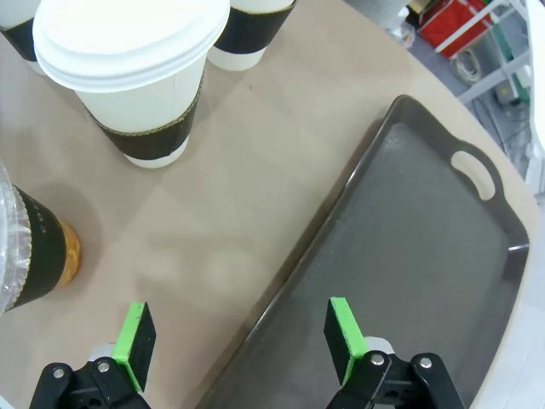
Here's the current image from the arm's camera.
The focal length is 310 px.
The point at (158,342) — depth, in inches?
Depth: 8.7 inches.
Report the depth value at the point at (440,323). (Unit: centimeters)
Around 29.1 centimeters.
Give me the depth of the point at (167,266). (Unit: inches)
About 9.2 inches from the camera.
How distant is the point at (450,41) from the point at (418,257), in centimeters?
approx 212.5 centimeters
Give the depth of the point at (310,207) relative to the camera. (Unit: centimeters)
Close to 27.2 centimeters.
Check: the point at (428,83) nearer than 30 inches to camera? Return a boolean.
true
